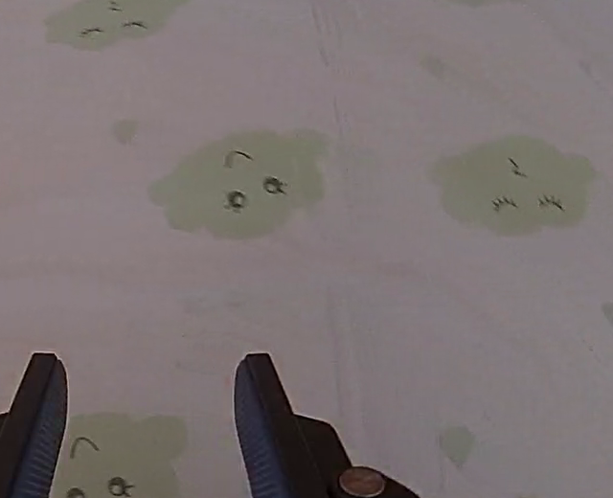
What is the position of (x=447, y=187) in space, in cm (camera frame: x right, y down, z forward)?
(5.5, -2.2, 22.1)

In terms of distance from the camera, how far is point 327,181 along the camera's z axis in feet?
0.73

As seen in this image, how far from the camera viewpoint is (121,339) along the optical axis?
194 millimetres

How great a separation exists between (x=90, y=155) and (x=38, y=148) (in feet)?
0.08

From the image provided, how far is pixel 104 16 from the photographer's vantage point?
0.863 feet

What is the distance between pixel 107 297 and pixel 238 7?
152 mm

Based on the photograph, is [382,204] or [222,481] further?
[382,204]

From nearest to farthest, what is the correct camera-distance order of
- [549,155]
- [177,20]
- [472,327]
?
[472,327] < [549,155] < [177,20]

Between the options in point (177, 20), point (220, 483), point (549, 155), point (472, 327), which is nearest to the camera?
point (220, 483)

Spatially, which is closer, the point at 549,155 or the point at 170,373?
the point at 170,373

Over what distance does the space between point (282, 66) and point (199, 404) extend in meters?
0.14

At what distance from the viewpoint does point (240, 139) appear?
0.23 metres

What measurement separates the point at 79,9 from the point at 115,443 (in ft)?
0.70

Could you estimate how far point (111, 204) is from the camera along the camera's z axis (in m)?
0.22

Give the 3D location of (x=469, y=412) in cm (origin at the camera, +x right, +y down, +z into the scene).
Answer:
(5.6, 5.3, 18.5)

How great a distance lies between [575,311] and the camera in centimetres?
20.0

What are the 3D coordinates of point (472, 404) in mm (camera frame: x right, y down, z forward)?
(57, 51, 186)

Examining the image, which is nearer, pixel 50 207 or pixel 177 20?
pixel 50 207

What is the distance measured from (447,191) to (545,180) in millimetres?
43

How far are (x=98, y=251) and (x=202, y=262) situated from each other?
0.04 metres

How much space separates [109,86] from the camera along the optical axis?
244 mm

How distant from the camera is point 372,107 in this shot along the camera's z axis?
0.775 feet

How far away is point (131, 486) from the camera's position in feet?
0.56
